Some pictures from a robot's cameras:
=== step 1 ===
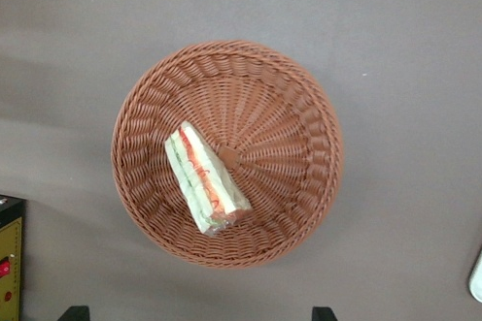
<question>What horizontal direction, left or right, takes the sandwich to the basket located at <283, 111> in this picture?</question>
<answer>right</answer>
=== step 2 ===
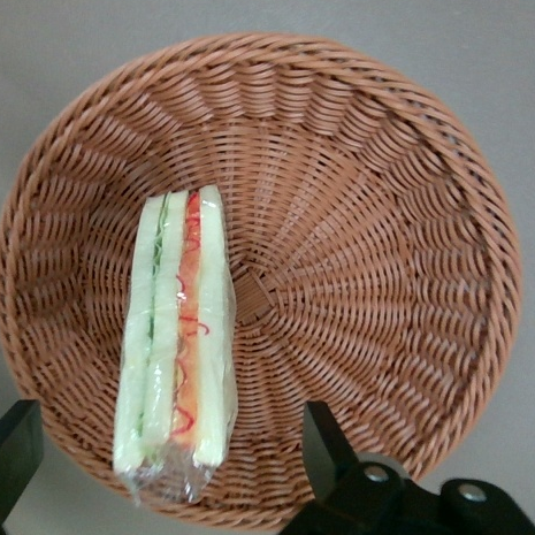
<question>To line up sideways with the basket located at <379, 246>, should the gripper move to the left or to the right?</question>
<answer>right</answer>
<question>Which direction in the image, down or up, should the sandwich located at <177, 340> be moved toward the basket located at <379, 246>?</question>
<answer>up</answer>
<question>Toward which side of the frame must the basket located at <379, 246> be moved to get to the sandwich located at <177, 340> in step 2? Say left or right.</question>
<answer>left</answer>
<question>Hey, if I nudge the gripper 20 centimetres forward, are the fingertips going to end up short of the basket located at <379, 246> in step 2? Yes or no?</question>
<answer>no</answer>
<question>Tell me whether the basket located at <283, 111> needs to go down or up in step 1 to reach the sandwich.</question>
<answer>down</answer>
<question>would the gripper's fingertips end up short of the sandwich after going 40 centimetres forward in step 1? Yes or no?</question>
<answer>no</answer>
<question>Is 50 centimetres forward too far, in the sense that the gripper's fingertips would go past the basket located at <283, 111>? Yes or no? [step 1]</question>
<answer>yes</answer>
